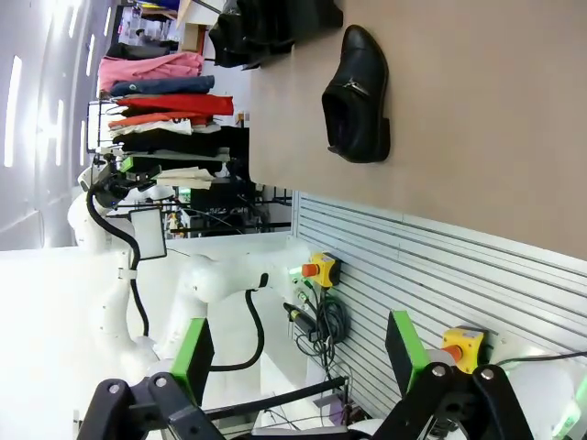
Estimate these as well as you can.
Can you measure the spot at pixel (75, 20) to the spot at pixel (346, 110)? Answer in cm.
Approx. 587.7 centimeters
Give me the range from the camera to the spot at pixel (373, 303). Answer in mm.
Approx. 818 millimeters
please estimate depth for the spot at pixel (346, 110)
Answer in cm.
Approx. 53.6 centimeters
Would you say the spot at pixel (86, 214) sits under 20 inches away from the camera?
No
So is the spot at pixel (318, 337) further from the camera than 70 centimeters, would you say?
Yes
